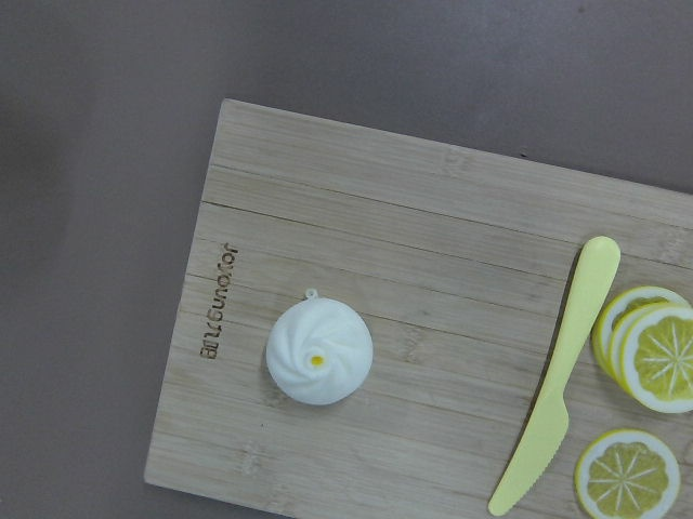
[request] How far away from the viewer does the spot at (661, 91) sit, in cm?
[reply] 30.1 cm
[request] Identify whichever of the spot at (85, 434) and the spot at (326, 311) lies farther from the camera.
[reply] the spot at (85, 434)
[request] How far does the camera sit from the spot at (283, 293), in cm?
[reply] 30.1 cm
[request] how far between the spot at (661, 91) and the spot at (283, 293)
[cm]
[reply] 25.9 cm
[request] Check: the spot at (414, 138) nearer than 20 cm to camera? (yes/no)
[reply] no
